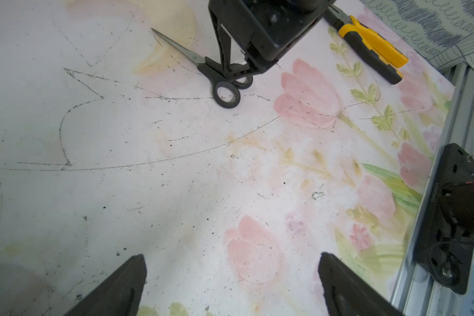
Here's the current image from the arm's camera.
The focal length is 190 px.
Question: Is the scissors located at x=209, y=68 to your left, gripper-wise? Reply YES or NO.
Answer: YES

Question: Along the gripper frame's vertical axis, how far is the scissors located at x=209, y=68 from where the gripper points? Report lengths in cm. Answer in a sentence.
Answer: Move 8.1 centimetres up.

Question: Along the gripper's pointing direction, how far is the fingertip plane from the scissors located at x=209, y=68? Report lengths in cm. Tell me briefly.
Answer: 18.7 centimetres ahead.

